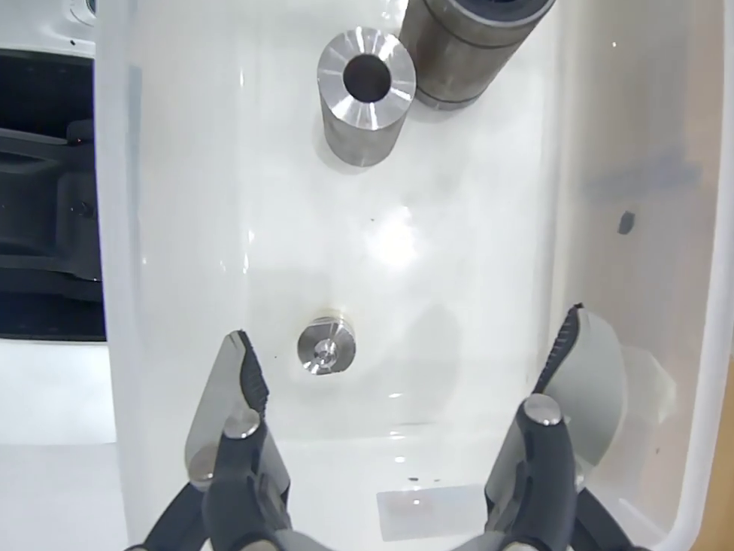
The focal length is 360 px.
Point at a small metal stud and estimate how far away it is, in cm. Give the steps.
Location: (325, 347)
Opposite edges: (297, 349), (355, 341)
Apparent size = √((355 - 297)² + (349 - 341)²) = 59 px
Actual size ≈ 2.6 cm
Distance = focal length · actual size / apparent size = 360 · 2.6 / 59 = 15.9 cm
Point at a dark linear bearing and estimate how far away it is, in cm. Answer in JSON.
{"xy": [479, 15], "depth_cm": 12.0}
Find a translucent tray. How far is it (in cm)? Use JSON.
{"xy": [720, 165], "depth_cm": 11.1}
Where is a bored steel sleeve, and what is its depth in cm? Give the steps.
Location: (366, 93)
Opposite edges: (320, 102), (415, 89)
Apparent size = √((415 - 320)² + (102 - 89)²) = 96 px
Actual size ≈ 3.7 cm
Distance = focal length · actual size / apparent size = 360 · 3.7 / 96 = 13.9 cm
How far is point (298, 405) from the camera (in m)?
0.20
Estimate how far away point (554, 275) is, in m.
0.21
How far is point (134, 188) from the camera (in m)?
0.09
